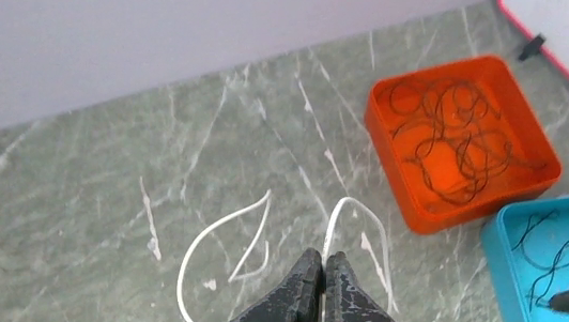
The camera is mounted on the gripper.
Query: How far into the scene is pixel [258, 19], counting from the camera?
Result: ~58.8 cm
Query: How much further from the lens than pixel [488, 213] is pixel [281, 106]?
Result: ~8.9 cm
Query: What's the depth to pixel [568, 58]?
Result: ~58.0 cm
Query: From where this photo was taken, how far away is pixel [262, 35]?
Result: ~61.3 cm
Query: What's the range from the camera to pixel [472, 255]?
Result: ~50.9 cm
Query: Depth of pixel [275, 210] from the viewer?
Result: ~54.6 cm
